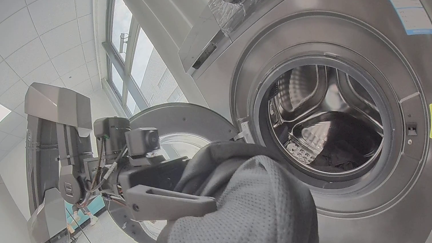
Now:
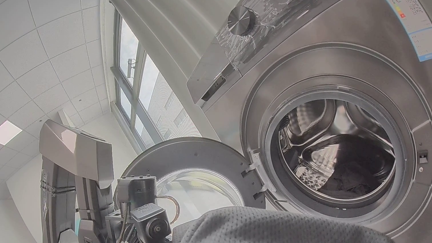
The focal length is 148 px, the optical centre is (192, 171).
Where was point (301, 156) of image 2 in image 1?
[291, 133]
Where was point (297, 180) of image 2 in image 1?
[285, 152]
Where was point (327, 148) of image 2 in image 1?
[317, 126]
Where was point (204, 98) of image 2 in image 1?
[195, 66]
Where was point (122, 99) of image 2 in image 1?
[114, 76]
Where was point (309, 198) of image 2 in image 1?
[297, 170]
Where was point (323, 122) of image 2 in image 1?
[315, 98]
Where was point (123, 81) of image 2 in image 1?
[114, 56]
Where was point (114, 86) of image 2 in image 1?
[106, 62]
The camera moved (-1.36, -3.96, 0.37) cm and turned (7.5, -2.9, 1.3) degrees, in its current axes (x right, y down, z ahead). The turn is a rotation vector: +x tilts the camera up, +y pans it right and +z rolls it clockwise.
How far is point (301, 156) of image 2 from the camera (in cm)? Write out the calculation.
In image 1: (291, 133)
Lens distortion: too large to triangulate
Depth by eye ≈ 56.3 cm
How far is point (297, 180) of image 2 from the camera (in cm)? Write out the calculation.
In image 1: (285, 152)
Lens distortion: too large to triangulate
Depth by eye ≈ 39.4 cm
